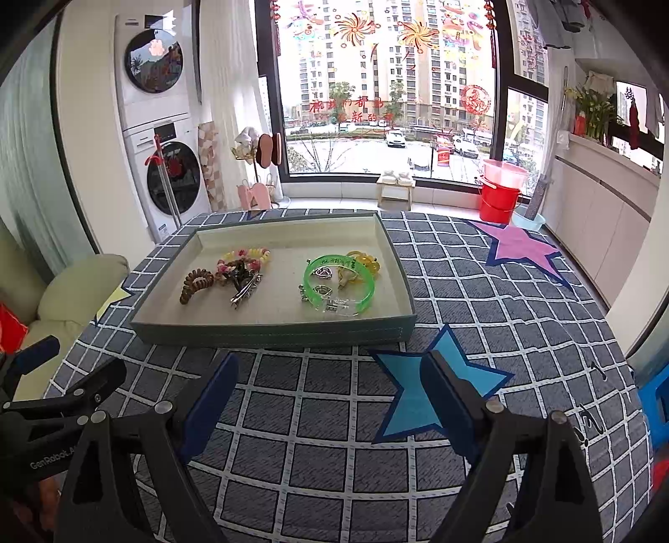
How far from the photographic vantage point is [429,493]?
12.0 centimetres

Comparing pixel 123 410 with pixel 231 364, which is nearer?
pixel 231 364

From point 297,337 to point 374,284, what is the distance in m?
0.118

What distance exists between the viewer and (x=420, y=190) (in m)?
1.835

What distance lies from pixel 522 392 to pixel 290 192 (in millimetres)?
2167

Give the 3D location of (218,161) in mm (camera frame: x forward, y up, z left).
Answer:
(1662, 937, 829)

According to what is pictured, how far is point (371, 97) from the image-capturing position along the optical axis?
1.524 metres

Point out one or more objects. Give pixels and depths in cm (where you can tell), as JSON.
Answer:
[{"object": "shallow grey-green tray", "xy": [272, 334], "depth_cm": 21.5}, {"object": "brown coil hair tie", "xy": [197, 284]}, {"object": "pastel bead bracelet", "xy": [251, 254]}, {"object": "green bangle", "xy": [339, 284]}]

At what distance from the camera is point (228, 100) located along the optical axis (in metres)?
1.467

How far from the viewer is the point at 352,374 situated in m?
0.206

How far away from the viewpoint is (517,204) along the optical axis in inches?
61.44

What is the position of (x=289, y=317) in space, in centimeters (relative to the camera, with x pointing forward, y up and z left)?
(25.8, -3.3, 3.9)

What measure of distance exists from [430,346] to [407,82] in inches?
78.46

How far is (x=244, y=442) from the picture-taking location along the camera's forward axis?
16.1 cm

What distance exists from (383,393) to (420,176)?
2039mm

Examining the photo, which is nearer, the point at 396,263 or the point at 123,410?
the point at 123,410

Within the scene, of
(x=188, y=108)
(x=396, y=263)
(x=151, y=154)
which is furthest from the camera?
(x=188, y=108)

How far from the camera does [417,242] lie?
0.360m
